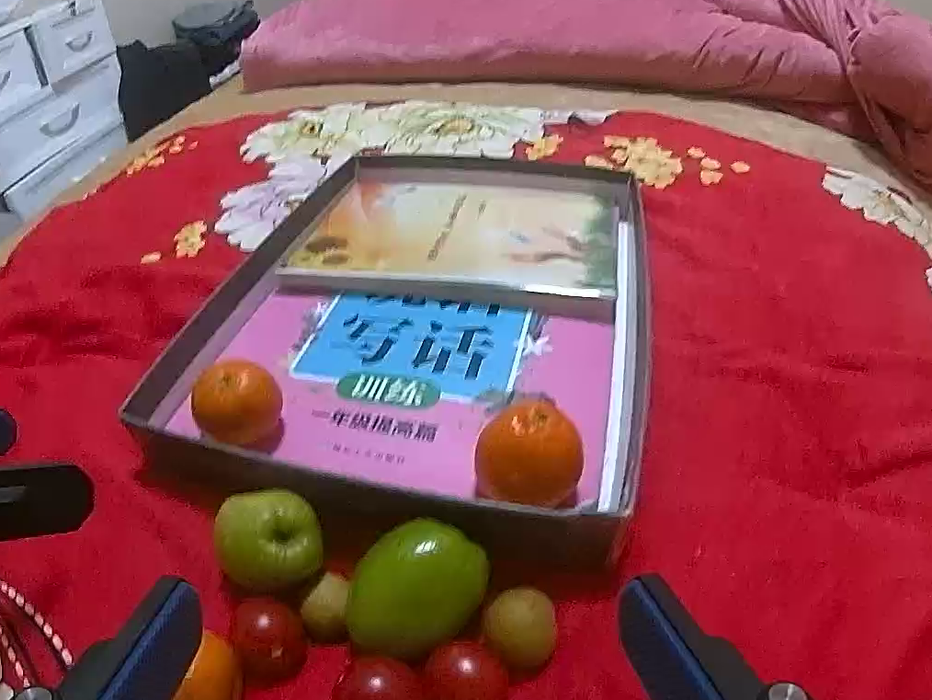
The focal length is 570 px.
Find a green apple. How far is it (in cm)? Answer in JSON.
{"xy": [269, 537], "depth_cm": 19.2}
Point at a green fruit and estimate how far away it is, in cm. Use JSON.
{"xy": [417, 587], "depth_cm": 17.9}
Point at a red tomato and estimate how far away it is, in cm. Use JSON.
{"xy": [463, 674], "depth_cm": 16.9}
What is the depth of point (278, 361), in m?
0.296
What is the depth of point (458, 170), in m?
0.406
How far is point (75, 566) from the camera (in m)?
0.220
